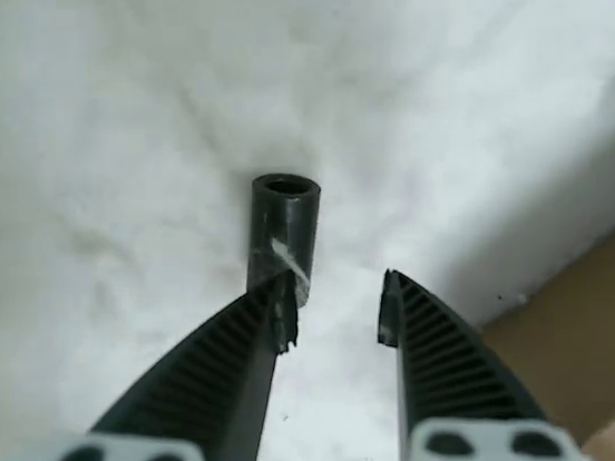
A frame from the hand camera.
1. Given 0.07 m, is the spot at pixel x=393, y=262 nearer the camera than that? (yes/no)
no
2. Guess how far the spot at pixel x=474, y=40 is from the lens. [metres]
Maybe 0.11 m.
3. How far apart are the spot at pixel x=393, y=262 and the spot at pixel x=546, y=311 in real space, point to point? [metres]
Just about 0.04 m.
